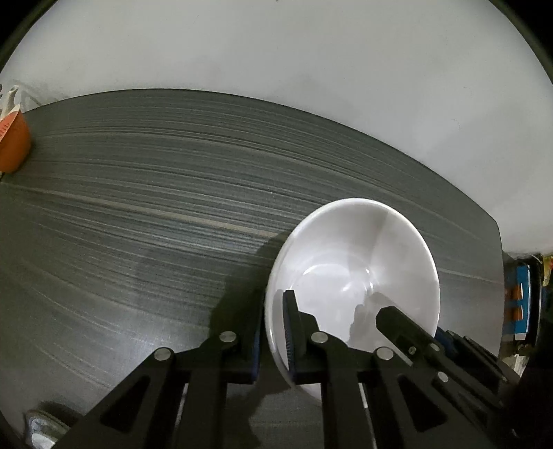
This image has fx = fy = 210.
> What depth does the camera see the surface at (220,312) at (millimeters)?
128mm.
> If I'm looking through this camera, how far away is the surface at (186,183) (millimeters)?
153mm.
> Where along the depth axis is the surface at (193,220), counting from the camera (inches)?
5.7in.
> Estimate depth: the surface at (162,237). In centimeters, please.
13.6cm.
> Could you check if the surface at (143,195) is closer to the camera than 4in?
No.
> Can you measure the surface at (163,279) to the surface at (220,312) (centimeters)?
4.4cm.
